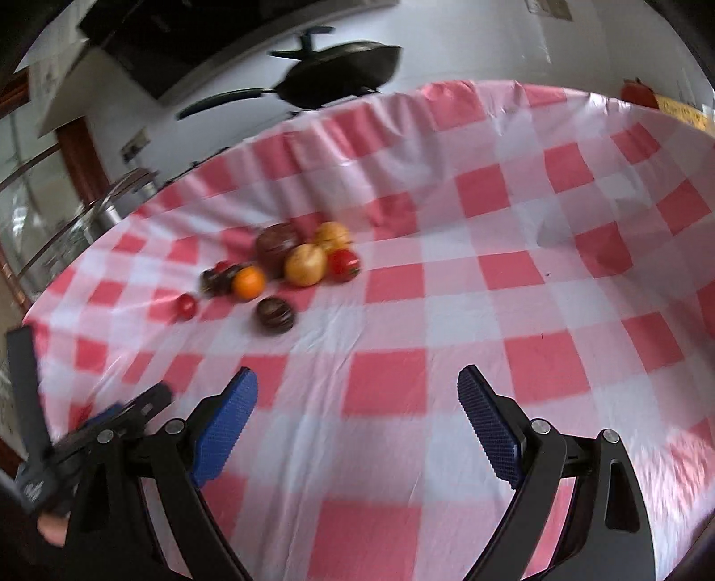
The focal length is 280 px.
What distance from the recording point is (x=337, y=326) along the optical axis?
241 mm

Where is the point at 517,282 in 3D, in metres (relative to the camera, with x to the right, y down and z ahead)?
(0.141, -0.013, 0.217)

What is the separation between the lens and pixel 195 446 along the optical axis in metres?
0.061

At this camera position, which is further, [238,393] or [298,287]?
[298,287]

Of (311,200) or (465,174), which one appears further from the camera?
(311,200)

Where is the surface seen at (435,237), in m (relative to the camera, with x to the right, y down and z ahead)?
(0.088, -0.068, 0.303)

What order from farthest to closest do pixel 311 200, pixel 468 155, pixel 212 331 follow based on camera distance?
pixel 311 200
pixel 212 331
pixel 468 155

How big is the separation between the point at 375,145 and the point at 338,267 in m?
0.141

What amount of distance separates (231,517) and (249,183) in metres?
0.357

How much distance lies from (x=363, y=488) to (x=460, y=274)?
0.200m

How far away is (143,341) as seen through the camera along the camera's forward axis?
0.318m

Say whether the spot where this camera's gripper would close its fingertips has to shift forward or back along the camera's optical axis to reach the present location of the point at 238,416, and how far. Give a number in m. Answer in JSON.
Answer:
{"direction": "back", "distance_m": 0.039}

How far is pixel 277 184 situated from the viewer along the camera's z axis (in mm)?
314

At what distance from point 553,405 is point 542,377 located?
22mm

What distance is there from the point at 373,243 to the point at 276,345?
0.564 feet

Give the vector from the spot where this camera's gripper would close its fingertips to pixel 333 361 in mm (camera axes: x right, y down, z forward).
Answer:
(-21, 14, 83)

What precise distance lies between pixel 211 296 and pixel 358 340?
256 mm

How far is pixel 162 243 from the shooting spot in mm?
381

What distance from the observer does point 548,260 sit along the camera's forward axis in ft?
0.740

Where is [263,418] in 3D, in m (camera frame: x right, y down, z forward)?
(-0.072, 0.091, 0.184)

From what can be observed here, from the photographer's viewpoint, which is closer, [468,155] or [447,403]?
[447,403]

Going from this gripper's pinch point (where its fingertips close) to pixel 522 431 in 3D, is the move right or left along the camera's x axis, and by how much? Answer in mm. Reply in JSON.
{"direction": "right", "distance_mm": 49}

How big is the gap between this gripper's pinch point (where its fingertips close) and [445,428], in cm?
6.7

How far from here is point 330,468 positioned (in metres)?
0.144

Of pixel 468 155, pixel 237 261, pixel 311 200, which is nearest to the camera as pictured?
pixel 468 155

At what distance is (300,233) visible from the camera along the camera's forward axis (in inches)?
12.83

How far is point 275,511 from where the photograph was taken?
4.95 inches
